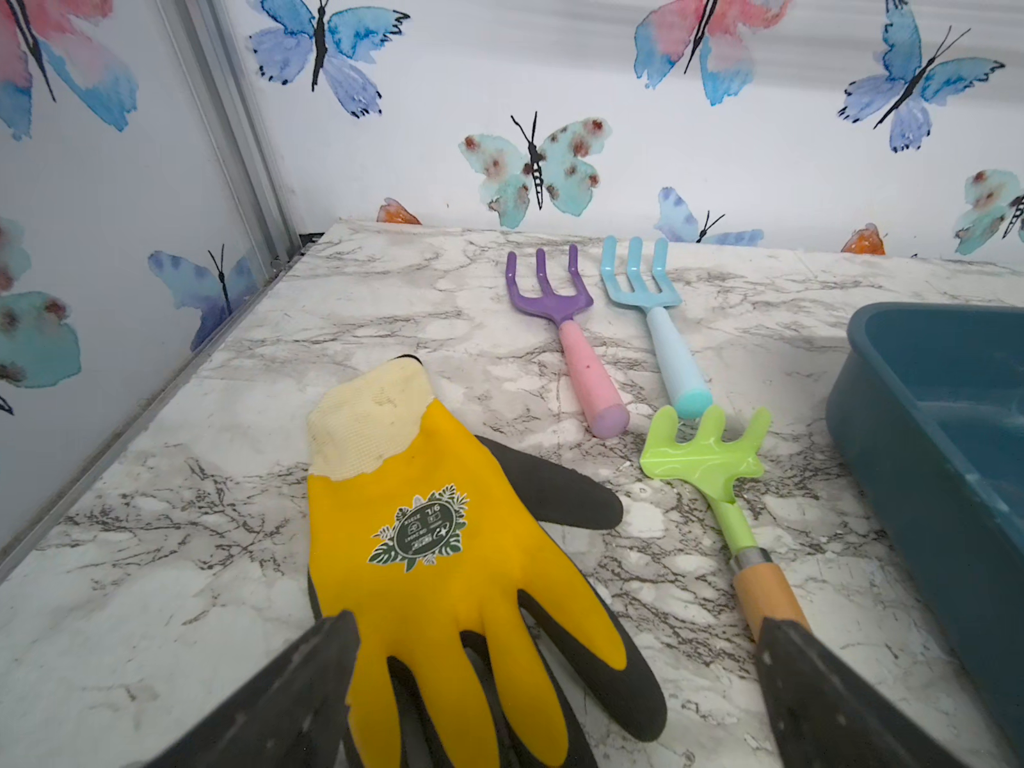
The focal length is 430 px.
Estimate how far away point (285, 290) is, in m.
0.362
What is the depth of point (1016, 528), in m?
0.154
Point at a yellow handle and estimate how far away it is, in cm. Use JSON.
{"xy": [763, 590], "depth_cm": 18.5}
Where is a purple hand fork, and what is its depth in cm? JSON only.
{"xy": [606, 411], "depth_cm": 25.4}
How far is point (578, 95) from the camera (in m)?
0.411
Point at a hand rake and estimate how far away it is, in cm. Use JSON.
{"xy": [683, 377], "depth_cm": 28.4}
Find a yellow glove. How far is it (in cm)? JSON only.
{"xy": [431, 550], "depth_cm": 18.5}
